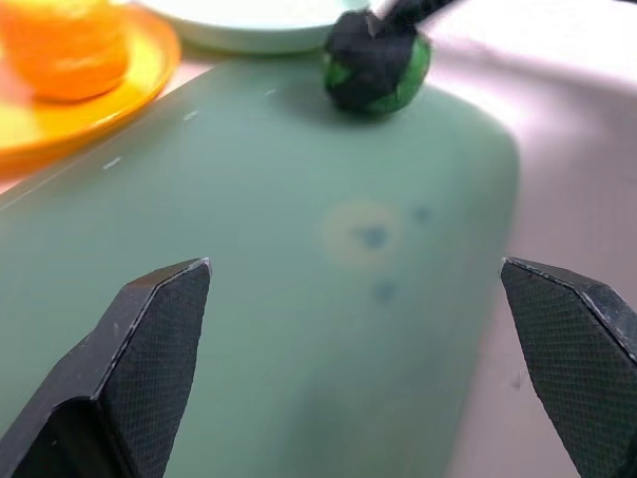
Question: What is the true 3D distance from the spot at pixel (x=129, y=132) to the spot at pixel (x=476, y=116)?
(A) 46.7cm
(B) 100.3cm
(C) 21.7cm
Answer: C

Question: What is the true 3D distance from the spot at pixel (x=549, y=155) to the spot at pixel (x=126, y=78)?
(A) 26.8cm
(B) 14.6cm
(C) 49.3cm
(D) 90.7cm
Answer: A

Question: What is the true 3D distance from the spot at pixel (x=468, y=429) to the spot at pixel (x=152, y=466)?
(A) 1.3cm
(B) 10.8cm
(C) 2.6cm
(D) 5.3cm
Answer: B

Question: Depth of the spot at pixel (x=549, y=155) from the viewer?
(A) 25.6cm
(B) 49.4cm
Answer: A

